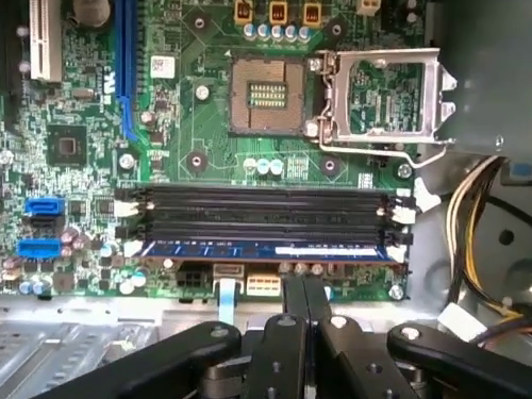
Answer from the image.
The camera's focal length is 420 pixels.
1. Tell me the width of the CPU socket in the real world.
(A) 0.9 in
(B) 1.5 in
B
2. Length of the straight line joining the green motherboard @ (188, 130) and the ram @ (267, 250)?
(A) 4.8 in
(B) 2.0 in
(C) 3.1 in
C
